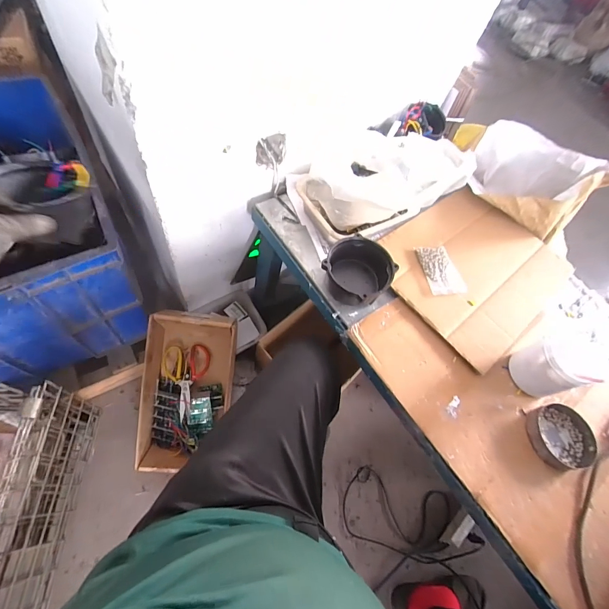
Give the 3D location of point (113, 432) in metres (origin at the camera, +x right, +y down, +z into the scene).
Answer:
(-0.566, 0.379, 0.991)

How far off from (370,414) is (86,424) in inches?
32.25

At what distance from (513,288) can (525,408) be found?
26.6 cm

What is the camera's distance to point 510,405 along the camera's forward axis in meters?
0.614

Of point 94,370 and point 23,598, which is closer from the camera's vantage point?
point 23,598

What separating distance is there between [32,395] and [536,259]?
1.098 metres

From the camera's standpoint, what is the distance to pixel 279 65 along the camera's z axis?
0.786 meters

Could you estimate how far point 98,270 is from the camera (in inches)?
27.17

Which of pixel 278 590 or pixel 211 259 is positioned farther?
pixel 211 259

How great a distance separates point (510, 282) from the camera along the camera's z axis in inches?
29.86

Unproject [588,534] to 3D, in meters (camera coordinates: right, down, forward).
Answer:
(0.445, 0.361, 0.524)

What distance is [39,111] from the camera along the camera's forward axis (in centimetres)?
91.7

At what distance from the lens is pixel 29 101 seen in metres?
0.901

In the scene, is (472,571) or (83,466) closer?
(83,466)

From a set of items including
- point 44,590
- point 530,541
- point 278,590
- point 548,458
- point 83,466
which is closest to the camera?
point 278,590

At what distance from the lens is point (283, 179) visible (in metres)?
0.772

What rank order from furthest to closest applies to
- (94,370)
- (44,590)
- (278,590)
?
(94,370) > (44,590) > (278,590)

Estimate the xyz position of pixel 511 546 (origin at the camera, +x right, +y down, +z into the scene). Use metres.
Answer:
(0.312, 0.365, 0.504)

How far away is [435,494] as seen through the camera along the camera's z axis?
40.39 inches

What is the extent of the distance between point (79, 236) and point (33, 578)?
2.077 feet

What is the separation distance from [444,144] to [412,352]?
0.369 meters

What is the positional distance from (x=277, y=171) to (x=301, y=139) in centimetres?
9.6

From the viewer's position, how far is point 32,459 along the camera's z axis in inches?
23.97
